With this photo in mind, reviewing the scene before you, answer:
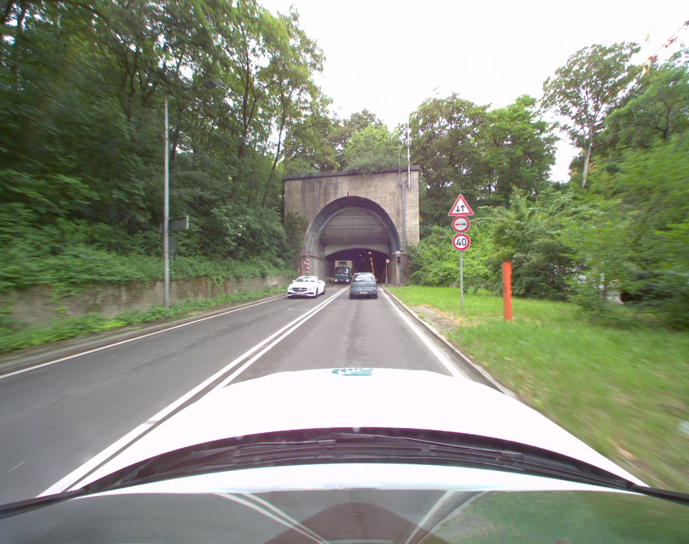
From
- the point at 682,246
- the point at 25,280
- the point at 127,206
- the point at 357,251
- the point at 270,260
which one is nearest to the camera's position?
the point at 682,246

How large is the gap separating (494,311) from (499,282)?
233 inches

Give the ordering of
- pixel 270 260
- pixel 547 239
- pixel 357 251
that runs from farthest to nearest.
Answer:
pixel 357 251, pixel 270 260, pixel 547 239

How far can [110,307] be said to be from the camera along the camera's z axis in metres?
7.92

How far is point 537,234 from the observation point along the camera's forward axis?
11794 millimetres

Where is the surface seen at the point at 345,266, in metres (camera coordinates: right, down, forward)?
(-0.59, -0.61, 40.36)

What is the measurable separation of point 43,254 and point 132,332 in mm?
3711

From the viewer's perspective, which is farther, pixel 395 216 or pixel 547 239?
pixel 395 216

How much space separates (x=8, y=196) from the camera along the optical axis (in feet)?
23.2

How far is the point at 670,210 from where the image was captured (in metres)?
5.99

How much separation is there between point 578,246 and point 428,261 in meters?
19.9

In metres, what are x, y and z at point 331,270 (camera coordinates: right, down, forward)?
(-3.16, 0.08, 45.35)

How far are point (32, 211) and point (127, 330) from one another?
4937 millimetres

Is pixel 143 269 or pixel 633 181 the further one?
pixel 143 269

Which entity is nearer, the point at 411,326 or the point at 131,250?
the point at 411,326

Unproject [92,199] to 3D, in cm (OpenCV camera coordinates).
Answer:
(-939, -254, 940)

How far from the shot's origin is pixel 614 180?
5767 mm

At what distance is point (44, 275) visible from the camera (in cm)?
624

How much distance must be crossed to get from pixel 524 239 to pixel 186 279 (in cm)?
1604

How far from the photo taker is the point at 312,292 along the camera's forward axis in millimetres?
16459

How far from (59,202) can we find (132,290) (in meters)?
3.45

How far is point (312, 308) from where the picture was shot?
37.8 ft

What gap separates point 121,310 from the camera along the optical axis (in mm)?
8206
